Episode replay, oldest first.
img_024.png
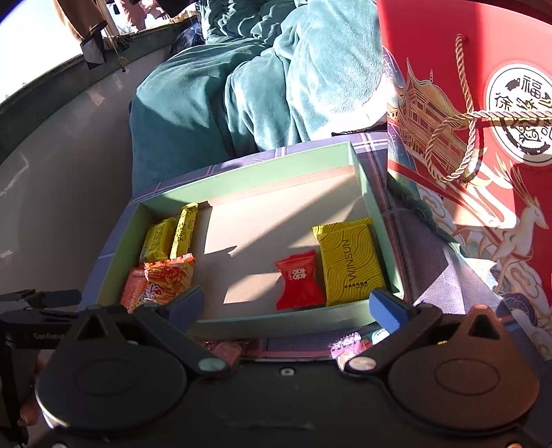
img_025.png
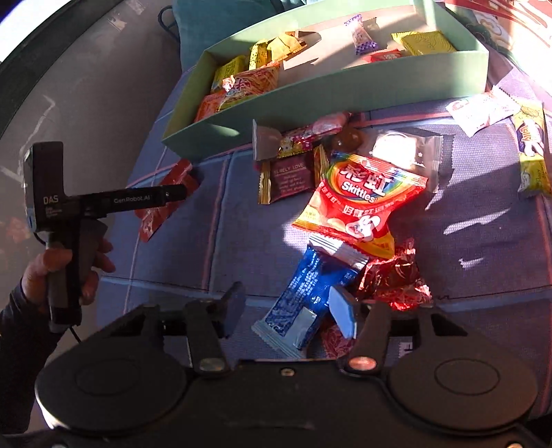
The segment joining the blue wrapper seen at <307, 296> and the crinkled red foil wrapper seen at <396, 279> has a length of 6 cm.
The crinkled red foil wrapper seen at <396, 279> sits 15 cm from the camera.
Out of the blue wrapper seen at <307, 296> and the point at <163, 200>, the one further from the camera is the point at <163, 200>.
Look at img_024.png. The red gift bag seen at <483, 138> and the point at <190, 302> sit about 23 cm from each other.
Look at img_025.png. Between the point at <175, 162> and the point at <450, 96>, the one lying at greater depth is the point at <175, 162>.
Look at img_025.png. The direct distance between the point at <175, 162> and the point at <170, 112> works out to 19 cm.
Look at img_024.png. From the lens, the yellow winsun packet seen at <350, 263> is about 25 cm away.
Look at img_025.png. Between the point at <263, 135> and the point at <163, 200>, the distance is 12 cm.
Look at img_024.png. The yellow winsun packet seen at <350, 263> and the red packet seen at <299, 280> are 5 cm apart.
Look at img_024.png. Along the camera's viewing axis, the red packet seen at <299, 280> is 26 cm out.
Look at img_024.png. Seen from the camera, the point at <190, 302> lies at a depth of 11 cm.
